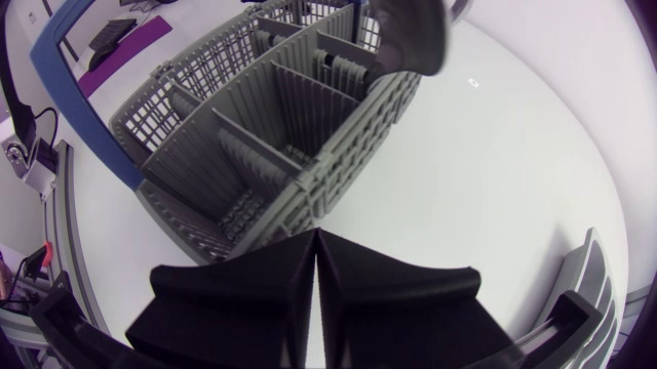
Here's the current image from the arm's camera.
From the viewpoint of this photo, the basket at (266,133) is 18.3 centimeters away.
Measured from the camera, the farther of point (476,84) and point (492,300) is point (476,84).
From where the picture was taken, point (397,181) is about 22.0 centimeters away.
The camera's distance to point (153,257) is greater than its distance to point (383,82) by 5.9 centimeters.
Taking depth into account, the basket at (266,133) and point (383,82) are 10.0 centimeters apart.
